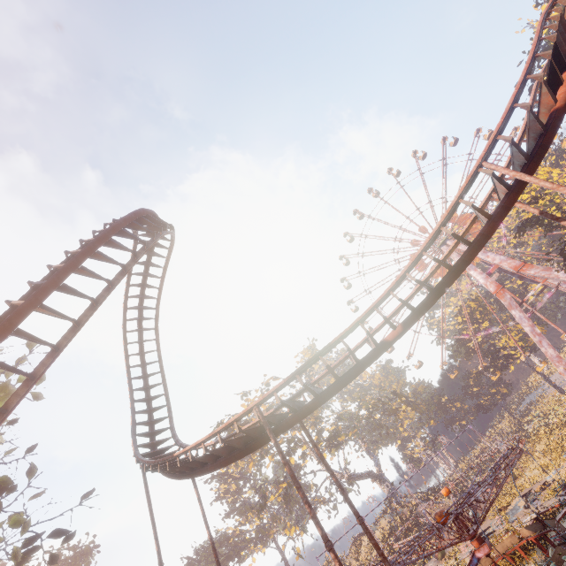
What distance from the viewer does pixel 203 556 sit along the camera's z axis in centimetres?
5078

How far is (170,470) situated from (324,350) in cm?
928

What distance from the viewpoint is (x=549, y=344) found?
36500 mm

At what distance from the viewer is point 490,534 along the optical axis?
2270cm

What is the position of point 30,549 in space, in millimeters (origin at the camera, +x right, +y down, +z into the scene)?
(-10142, 10710, 11367)

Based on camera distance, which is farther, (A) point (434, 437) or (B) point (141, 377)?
(A) point (434, 437)

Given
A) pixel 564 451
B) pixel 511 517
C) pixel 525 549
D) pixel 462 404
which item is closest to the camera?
pixel 525 549

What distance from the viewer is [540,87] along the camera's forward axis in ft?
25.7

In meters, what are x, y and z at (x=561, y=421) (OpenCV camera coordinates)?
(31.70, 15.77, 32.25)

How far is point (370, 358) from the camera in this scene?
969 centimetres

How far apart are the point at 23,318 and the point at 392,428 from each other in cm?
6885

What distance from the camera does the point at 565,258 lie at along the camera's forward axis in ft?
91.2

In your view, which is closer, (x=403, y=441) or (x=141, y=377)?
(x=141, y=377)

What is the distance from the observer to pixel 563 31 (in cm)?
926

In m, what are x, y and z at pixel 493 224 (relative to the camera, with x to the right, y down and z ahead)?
(6.20, -1.74, 8.36)

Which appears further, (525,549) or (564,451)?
(564,451)

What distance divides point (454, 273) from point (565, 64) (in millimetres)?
7053

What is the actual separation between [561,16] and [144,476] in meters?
24.5

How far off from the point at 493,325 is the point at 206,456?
65378 millimetres

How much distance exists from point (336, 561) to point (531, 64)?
14010 millimetres

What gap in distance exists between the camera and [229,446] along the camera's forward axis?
11.1 metres

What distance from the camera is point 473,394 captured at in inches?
2327

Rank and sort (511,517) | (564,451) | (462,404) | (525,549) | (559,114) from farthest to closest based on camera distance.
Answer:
(462,404) > (564,451) > (511,517) > (525,549) > (559,114)
